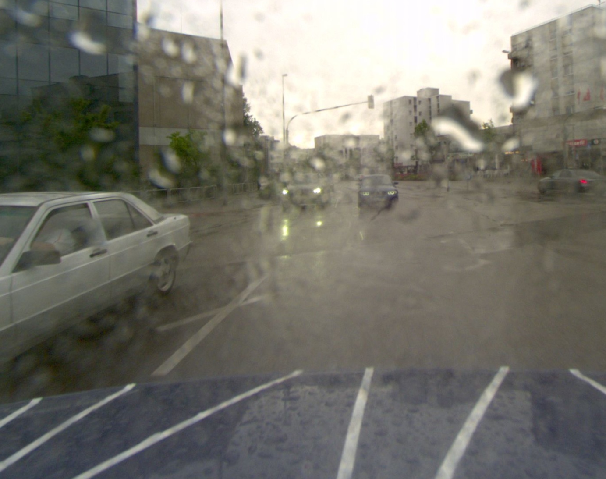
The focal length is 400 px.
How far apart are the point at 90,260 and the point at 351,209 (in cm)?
1383

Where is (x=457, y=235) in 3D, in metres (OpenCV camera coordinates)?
(3.97, -0.07, 9.82)

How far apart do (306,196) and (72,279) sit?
47.0 ft

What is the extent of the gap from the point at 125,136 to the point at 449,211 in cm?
2086

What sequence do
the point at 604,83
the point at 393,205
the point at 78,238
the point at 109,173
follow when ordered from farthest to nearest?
the point at 604,83 > the point at 109,173 > the point at 393,205 > the point at 78,238

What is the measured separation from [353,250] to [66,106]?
23453 millimetres

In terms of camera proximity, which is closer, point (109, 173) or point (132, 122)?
point (109, 173)

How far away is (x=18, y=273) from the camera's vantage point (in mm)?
4288

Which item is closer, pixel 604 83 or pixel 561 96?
pixel 604 83

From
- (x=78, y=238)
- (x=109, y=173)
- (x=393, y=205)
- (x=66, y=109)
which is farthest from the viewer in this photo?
(x=66, y=109)

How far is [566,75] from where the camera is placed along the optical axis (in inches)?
1965

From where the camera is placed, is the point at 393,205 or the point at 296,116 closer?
the point at 393,205

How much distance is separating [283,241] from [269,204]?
43.6ft

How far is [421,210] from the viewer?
15604 millimetres

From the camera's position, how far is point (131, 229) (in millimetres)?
5568

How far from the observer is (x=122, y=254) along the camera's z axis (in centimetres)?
471

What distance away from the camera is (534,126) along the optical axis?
48.1m

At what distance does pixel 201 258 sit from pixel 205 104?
34661 mm

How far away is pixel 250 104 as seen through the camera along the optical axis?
54.7 meters

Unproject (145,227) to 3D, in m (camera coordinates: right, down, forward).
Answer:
(-1.84, -0.19, 5.27)

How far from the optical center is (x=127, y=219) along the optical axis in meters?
5.77

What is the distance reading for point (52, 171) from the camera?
20.2 metres

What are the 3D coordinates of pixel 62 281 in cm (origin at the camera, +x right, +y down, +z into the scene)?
(-199, 31, 392)
